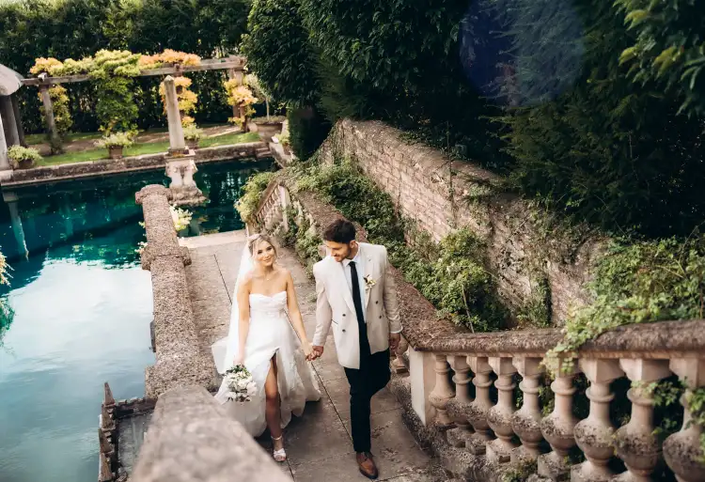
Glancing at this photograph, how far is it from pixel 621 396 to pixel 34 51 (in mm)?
28271

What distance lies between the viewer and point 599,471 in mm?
3305

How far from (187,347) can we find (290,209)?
4.59 m

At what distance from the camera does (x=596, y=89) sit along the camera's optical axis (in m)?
4.57

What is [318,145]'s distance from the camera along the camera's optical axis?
42.9 ft

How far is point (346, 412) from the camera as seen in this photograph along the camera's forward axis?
18.4 ft

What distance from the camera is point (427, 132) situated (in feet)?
27.8

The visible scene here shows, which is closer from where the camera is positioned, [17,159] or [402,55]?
[402,55]

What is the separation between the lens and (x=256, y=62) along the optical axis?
12617 millimetres

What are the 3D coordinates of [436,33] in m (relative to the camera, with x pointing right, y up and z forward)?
(0.84, 2.08, 7.46)

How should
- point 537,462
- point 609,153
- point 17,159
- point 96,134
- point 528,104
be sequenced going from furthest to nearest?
point 96,134, point 17,159, point 528,104, point 609,153, point 537,462

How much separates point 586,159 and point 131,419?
13.7 feet

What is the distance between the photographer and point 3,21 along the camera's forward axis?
1072 inches

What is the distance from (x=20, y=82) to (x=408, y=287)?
22.3 meters

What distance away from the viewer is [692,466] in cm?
267

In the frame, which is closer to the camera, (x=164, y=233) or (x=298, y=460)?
(x=298, y=460)

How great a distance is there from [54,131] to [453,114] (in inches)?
780

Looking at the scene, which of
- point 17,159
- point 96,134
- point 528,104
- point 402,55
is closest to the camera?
point 528,104

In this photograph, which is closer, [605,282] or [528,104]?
[605,282]

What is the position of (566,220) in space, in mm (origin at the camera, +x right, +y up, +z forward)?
(1485, 144, 5168)

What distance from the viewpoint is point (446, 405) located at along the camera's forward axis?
4730 millimetres

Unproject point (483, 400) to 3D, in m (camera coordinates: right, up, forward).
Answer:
(0.77, -0.93, 4.34)

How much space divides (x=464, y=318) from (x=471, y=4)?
10.3 ft
